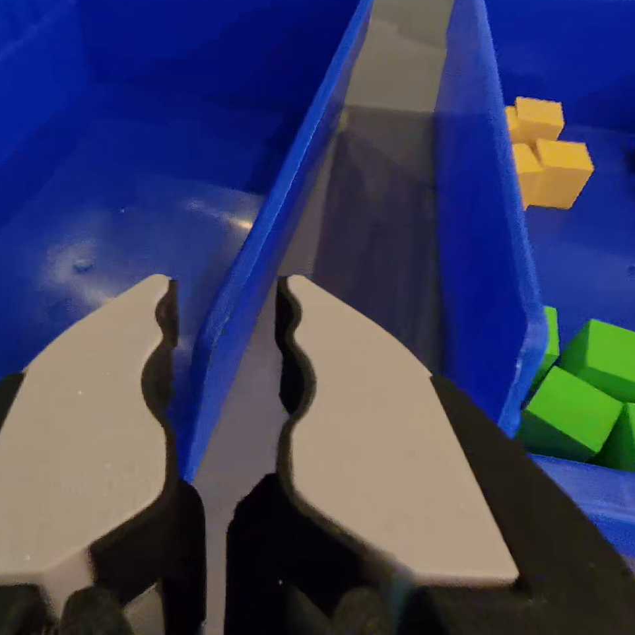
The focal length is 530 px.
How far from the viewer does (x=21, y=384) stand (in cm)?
8.4

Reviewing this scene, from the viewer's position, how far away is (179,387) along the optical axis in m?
0.139

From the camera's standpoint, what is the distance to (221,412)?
21.4 centimetres

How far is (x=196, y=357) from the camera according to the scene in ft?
0.421

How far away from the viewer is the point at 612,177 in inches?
13.65

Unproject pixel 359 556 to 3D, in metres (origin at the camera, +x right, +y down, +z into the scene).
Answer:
(0.004, 0.030, 0.068)

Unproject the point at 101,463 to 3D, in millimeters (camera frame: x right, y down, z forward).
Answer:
(-32, 21, 72)

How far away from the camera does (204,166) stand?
31.3 centimetres

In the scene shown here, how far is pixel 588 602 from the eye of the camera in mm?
67

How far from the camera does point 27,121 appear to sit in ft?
1.001

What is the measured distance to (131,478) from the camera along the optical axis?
71mm

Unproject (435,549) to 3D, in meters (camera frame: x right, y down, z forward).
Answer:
(0.014, 0.029, 0.070)
